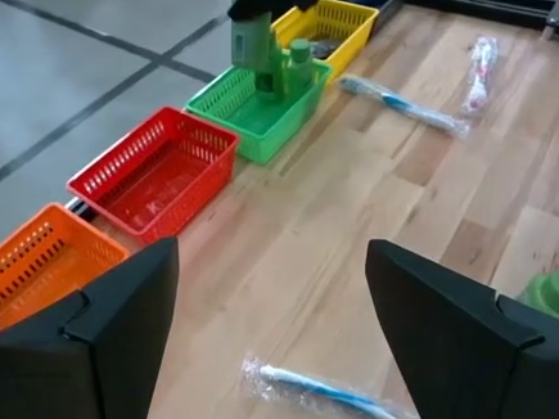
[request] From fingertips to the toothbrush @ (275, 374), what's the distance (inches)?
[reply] 9.9 inches
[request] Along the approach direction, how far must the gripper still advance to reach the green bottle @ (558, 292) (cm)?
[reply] 12.1 centimeters
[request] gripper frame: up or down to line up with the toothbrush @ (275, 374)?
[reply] down
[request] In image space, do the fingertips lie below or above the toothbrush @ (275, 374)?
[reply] above
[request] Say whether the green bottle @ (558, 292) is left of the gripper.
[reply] no
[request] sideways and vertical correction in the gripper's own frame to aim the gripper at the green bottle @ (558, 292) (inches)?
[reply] right by 7.4 inches, down by 3.5 inches
